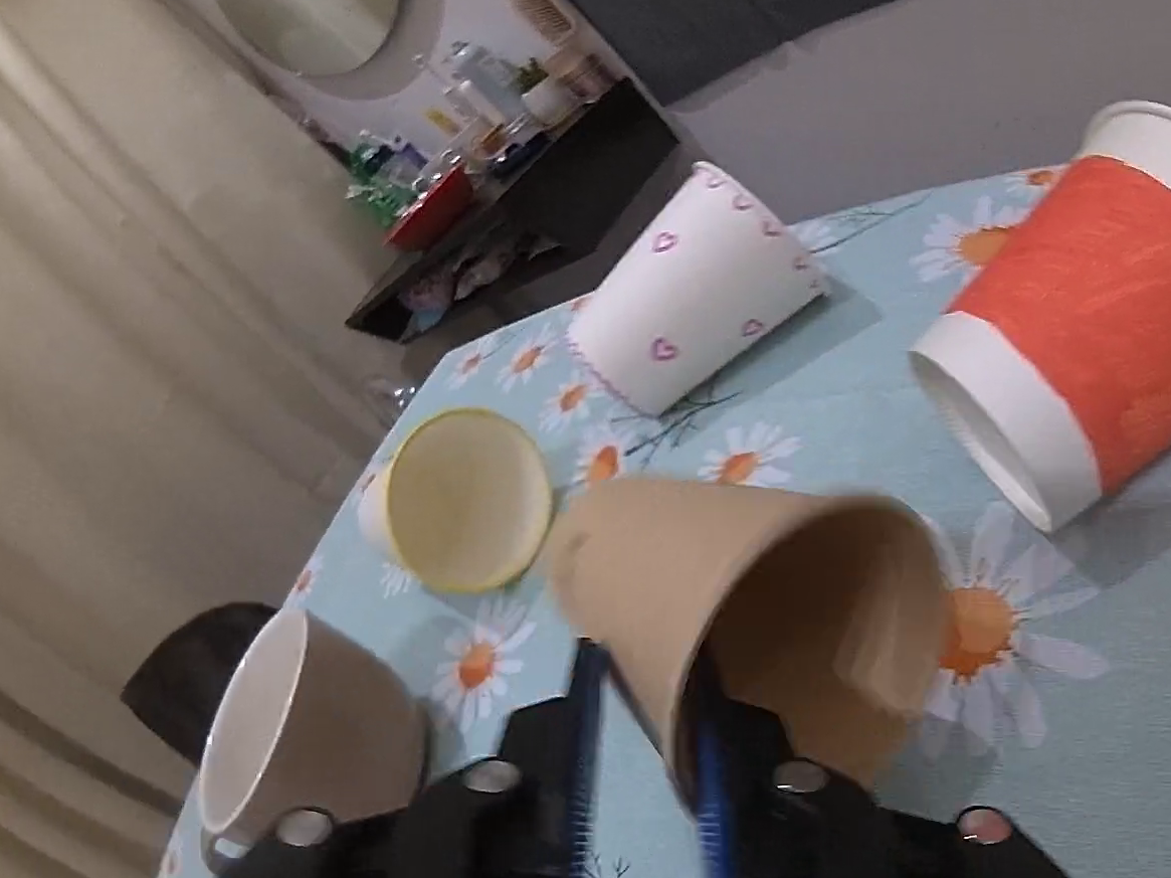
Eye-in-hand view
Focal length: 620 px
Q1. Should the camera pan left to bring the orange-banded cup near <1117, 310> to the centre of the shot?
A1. No.

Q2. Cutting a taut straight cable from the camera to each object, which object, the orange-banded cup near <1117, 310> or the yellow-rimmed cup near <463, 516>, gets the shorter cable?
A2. The orange-banded cup.

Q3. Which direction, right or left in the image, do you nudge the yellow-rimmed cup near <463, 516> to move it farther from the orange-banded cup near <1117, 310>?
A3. Left.

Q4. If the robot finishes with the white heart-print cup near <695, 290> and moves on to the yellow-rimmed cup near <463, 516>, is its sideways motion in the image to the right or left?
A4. Left.

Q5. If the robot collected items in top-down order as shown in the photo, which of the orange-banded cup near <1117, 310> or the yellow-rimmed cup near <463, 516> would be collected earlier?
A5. The orange-banded cup.

